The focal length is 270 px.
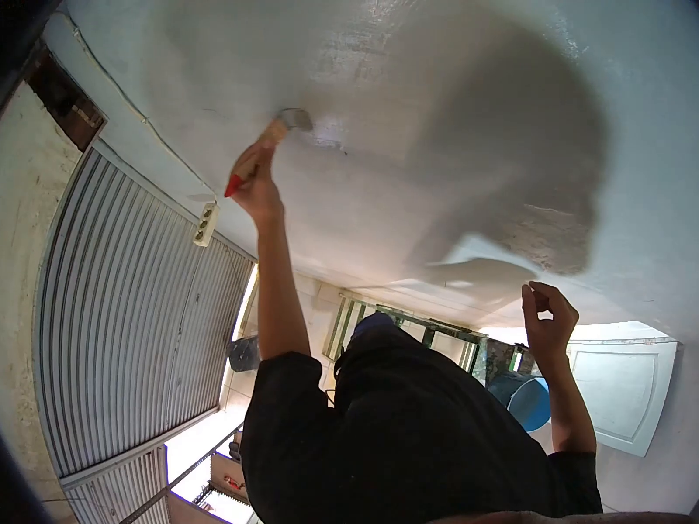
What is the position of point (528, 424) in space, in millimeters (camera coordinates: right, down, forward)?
(381, 360, 410)

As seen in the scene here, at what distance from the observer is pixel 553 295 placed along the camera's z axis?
29.8 centimetres

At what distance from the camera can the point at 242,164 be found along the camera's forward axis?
357 mm

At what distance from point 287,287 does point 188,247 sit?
144.5 centimetres

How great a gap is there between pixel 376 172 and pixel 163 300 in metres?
1.564

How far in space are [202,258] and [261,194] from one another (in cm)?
159.1

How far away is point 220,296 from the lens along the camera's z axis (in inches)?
80.30

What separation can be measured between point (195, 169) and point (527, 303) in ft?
2.964

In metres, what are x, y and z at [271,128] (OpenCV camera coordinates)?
(-0.121, -0.200, 0.359)

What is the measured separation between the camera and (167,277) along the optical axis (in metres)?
1.360

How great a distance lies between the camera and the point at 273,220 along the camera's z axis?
0.393 metres

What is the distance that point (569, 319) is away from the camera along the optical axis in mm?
277

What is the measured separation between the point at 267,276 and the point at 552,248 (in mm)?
578

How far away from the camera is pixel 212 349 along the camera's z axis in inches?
81.12

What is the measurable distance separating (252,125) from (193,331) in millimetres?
1842

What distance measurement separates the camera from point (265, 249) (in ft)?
1.301

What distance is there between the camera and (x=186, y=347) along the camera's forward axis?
5.491ft

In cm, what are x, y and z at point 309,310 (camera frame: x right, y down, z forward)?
(-37.0, 43.5, 240.4)
